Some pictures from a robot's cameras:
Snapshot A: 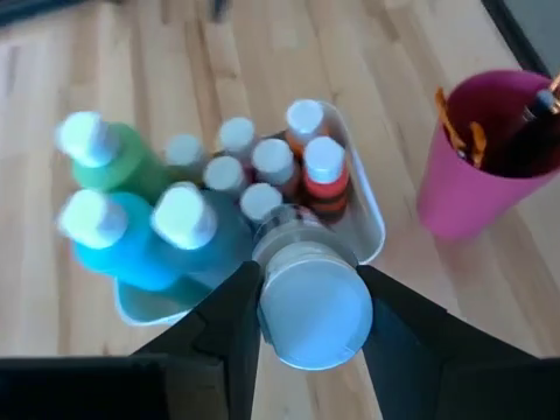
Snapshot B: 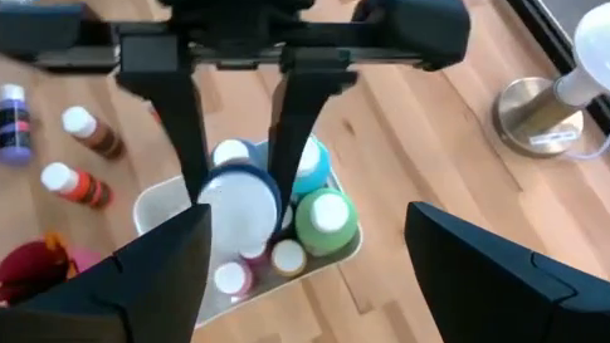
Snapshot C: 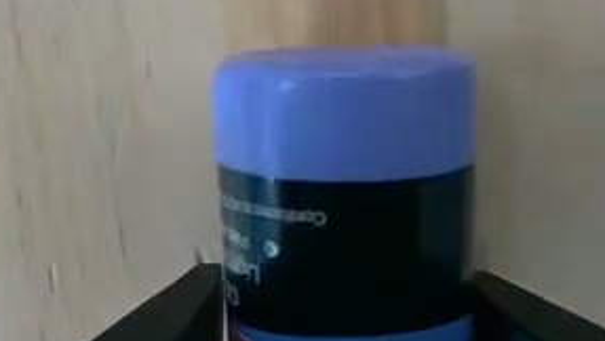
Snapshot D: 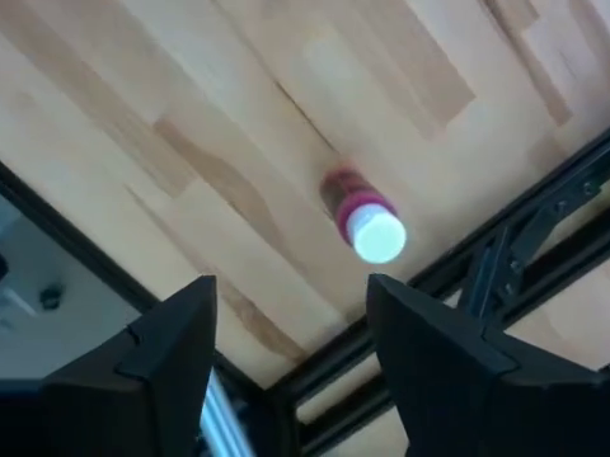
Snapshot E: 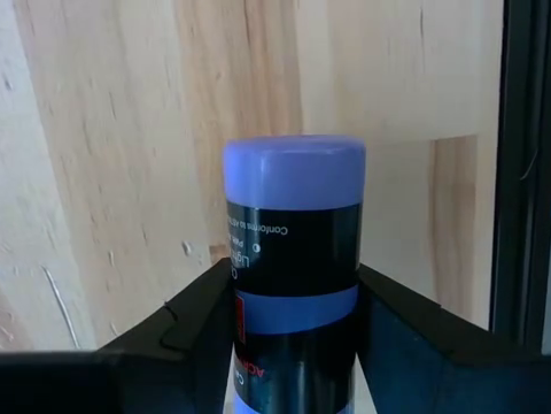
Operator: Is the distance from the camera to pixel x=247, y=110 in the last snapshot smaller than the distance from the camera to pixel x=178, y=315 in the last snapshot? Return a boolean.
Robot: False
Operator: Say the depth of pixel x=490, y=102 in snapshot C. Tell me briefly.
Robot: That's 109 mm.
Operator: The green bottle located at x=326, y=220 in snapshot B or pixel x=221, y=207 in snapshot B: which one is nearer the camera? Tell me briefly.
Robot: I'd say pixel x=221, y=207 in snapshot B.
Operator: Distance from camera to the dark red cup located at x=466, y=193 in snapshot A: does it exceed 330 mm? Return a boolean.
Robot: False
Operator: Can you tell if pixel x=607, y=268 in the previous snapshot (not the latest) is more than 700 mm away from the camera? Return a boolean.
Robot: False
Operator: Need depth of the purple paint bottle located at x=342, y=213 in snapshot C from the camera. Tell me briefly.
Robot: It's about 81 mm away.
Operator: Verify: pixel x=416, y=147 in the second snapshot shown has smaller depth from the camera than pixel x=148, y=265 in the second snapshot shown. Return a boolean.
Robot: False
